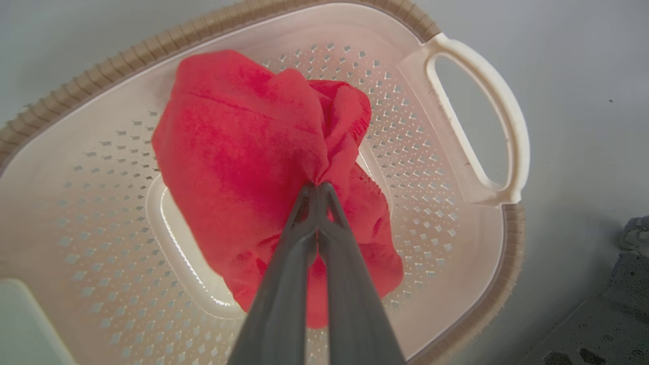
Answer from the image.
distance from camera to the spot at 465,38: 31.9 cm
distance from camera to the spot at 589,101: 34.1 cm
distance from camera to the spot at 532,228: 33.5 cm
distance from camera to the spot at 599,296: 34.6 cm
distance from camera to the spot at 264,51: 16.7 cm
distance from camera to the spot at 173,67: 14.3 cm
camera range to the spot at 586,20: 34.0 cm
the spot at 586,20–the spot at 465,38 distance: 21.0 cm
